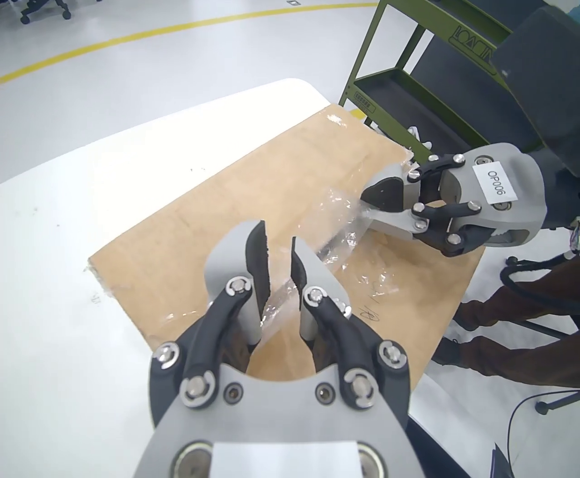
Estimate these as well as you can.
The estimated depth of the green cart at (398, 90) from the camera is 0.956m.
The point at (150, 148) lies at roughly 0.395m from the camera.
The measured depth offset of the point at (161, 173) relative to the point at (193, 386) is 0.322m.
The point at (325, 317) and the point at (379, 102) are 1.078m apart.
